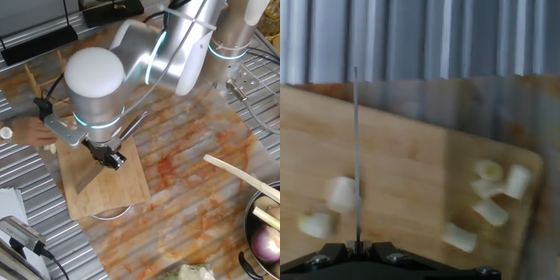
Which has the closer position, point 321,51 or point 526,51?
point 321,51

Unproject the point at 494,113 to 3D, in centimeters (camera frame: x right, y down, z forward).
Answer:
(7.7, -2.8, 43.6)

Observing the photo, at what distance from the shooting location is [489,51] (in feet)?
1.438

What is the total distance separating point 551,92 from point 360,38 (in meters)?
0.210

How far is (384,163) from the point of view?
1.291 feet

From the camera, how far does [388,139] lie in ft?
1.295

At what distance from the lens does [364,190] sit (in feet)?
1.275

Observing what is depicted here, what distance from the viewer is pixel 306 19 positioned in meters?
0.397

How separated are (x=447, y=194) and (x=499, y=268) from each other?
9.2 centimetres

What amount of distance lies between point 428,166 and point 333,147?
9.6 cm

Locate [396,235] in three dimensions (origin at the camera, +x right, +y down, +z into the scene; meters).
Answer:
(-0.023, 0.093, 0.395)

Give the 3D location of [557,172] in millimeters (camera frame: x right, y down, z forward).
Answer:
(144, 35, 450)

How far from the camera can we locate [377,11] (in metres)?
0.413

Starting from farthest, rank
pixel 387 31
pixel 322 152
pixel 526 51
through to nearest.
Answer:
1. pixel 526 51
2. pixel 387 31
3. pixel 322 152

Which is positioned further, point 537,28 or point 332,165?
point 537,28

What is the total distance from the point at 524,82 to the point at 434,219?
174 mm

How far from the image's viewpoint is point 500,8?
1.447ft

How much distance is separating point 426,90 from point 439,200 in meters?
0.114

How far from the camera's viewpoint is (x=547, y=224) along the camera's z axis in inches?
17.62

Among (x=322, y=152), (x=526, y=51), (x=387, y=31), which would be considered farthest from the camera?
(x=526, y=51)

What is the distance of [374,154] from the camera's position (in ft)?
1.284

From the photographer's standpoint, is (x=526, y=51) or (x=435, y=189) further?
(x=526, y=51)

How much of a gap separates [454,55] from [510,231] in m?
0.189
